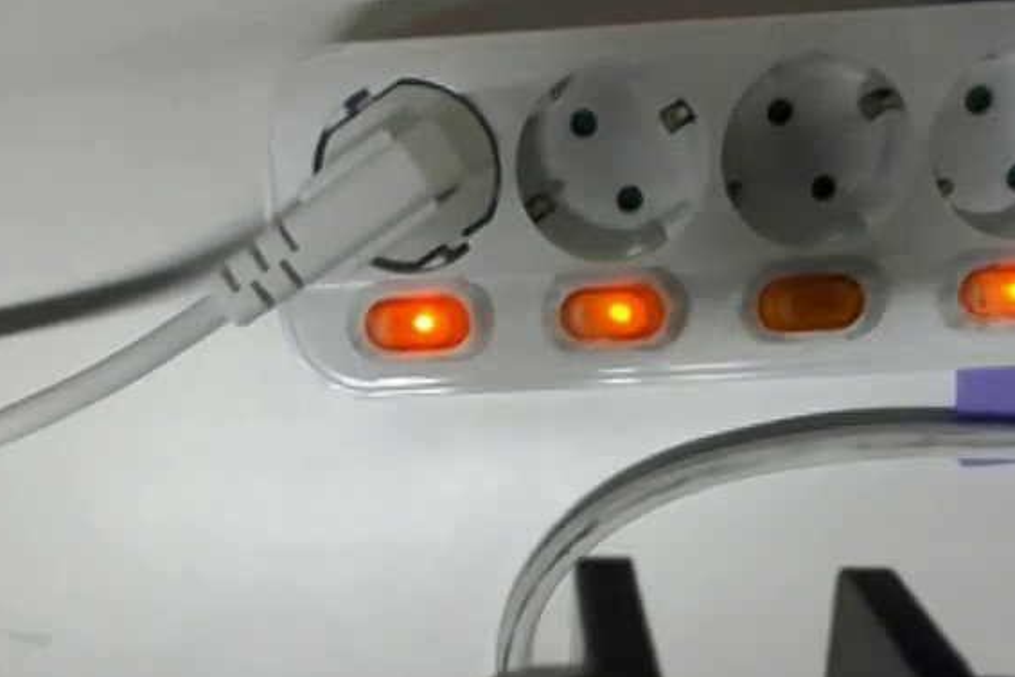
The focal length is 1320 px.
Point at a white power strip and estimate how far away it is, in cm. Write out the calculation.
Pixel: (661, 115)
Edge pixels: (947, 7), (965, 367)
Apparent span = √((965 - 947)² + (367 - 7)²) = 360 px
Actual span ≈ 7.3 cm
Depth = focal length × actual span / apparent span = 1320 × 7.3 / 360 = 26.8 cm
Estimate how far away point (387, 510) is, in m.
0.332
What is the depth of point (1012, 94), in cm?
27.8
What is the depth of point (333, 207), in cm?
25.2
